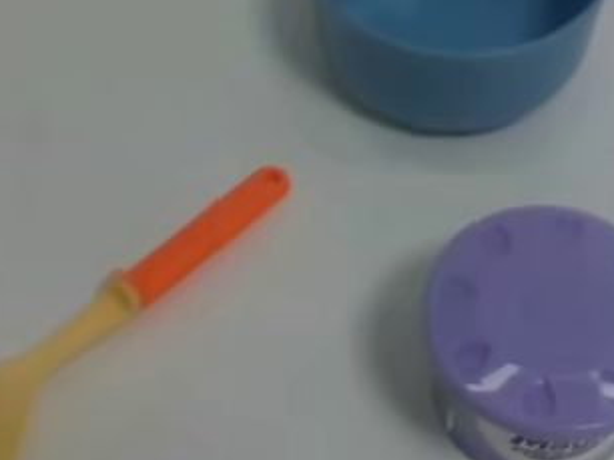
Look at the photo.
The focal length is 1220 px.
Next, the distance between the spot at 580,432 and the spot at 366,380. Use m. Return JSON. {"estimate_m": 0.087}
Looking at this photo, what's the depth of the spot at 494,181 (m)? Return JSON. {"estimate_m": 0.451}
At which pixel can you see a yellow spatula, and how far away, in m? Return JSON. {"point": [67, 344], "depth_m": 0.409}
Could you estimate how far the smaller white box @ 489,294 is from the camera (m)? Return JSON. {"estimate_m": null}
